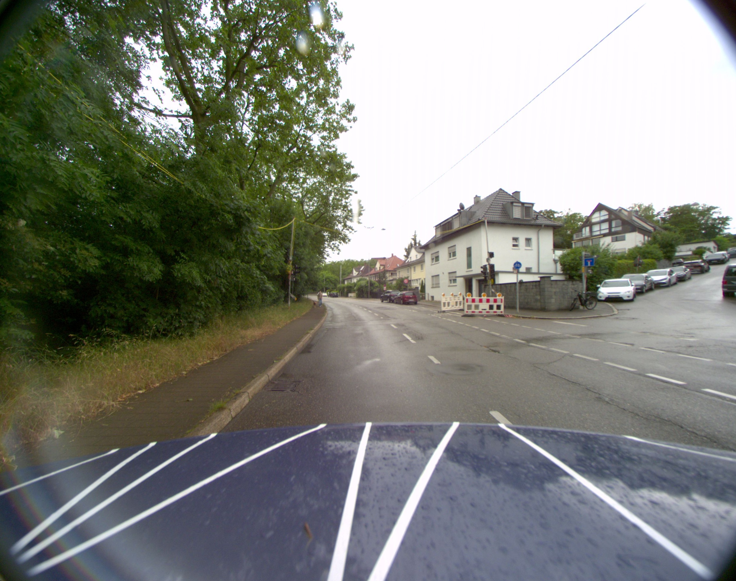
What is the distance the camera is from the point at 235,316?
31.3ft

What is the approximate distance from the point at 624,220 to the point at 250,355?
67.2 meters

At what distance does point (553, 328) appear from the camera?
34.2 ft

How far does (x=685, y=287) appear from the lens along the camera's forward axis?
21.9m

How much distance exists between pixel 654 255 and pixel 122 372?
48070 mm

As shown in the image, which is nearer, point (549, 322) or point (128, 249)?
point (128, 249)

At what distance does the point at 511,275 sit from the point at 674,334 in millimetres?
12764

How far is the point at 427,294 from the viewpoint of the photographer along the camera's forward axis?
3562 centimetres

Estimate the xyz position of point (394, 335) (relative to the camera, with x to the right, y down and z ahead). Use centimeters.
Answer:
(94, 154, 950)

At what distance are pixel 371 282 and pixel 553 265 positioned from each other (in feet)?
114

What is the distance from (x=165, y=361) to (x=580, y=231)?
2819 inches

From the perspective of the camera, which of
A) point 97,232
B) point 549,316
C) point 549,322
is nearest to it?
point 97,232

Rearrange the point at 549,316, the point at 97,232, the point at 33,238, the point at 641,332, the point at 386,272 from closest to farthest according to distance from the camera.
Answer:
the point at 33,238
the point at 97,232
the point at 641,332
the point at 549,316
the point at 386,272

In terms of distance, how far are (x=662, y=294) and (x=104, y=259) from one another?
99.3 feet

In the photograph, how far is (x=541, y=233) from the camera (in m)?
25.1

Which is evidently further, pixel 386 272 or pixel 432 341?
pixel 386 272

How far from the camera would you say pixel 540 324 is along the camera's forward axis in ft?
37.3

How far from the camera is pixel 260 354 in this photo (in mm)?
6580

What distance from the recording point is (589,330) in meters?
9.37

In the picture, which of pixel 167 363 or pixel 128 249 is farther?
pixel 128 249

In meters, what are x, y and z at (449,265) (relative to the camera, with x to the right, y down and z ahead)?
(9.16, -3.25, 29.68)

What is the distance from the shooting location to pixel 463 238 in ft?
88.1

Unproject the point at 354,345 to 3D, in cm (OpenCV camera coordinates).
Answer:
(-47, 161, 806)
